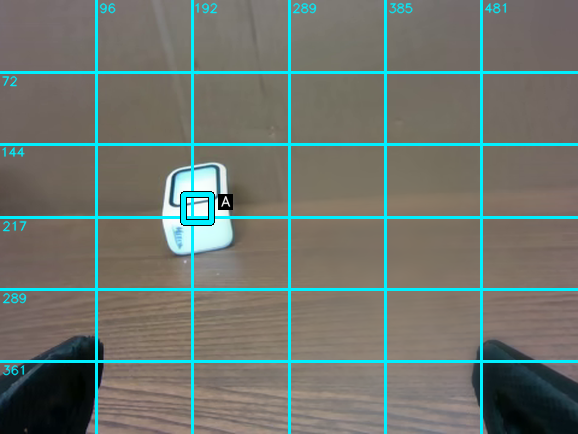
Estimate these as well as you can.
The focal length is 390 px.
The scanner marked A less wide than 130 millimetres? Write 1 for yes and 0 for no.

1

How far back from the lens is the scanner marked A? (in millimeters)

515 millimetres.

